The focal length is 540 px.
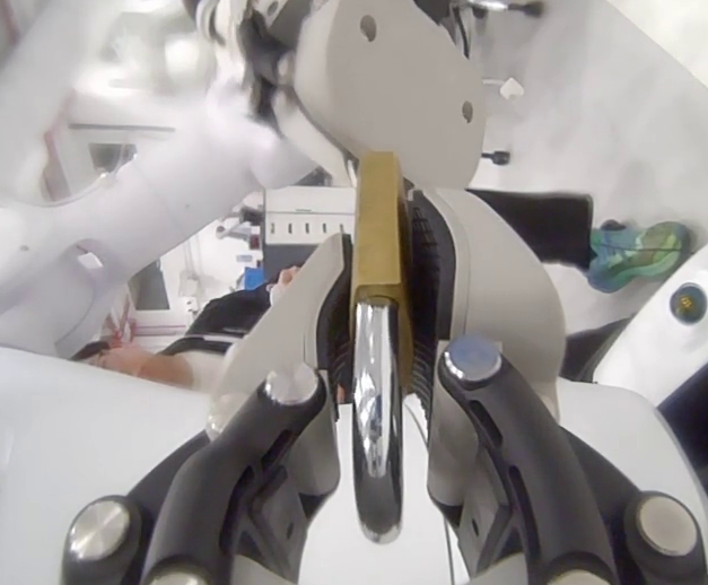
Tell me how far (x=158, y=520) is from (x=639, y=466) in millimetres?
384

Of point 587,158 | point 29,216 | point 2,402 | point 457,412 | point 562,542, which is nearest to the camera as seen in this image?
point 562,542

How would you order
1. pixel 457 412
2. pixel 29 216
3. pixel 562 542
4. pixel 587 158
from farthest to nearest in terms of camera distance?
1. pixel 587 158
2. pixel 29 216
3. pixel 457 412
4. pixel 562 542

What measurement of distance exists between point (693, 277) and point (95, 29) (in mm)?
5072

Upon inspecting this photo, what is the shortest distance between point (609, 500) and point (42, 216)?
51.1 centimetres

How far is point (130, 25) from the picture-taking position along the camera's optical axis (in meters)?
4.061

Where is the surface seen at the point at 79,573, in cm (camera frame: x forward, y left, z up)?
(7.2, 3.4, -3.5)

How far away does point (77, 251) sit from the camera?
0.493 metres

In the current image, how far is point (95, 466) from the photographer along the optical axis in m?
0.320

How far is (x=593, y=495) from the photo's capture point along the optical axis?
6.9 centimetres

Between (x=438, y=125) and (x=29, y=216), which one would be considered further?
(x=29, y=216)

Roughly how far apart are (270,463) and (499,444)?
32 mm

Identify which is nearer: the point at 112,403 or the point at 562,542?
the point at 562,542

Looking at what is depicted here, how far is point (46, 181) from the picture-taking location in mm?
4071

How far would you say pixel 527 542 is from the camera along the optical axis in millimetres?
67

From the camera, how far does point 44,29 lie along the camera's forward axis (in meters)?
4.426

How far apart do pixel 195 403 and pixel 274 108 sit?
0.831 ft

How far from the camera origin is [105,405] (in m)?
0.347

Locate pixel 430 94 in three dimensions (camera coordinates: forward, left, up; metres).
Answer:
(0.136, -0.020, 0.052)

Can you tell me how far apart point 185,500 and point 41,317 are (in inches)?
18.48

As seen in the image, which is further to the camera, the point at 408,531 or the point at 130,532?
the point at 408,531

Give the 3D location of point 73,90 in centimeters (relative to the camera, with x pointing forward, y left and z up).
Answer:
(422.6, 219.3, 158.3)

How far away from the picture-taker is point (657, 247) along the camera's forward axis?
3.380 feet
